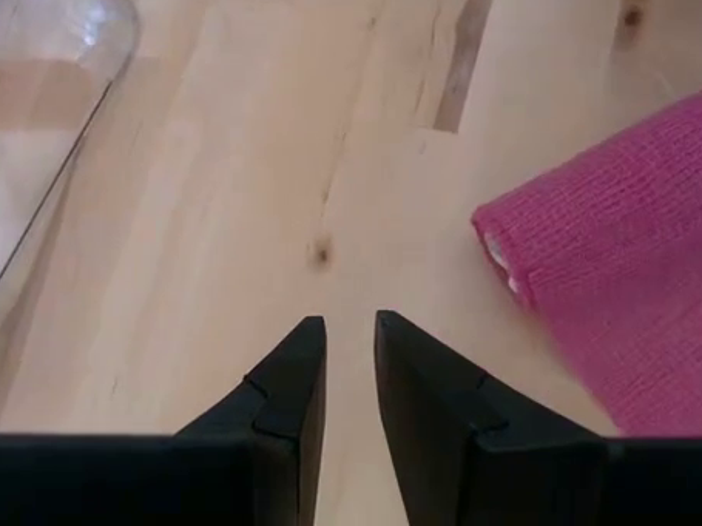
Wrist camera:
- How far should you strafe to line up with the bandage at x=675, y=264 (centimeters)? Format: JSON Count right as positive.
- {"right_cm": 10.2}
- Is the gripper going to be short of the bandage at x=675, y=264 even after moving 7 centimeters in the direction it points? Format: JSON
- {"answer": false}
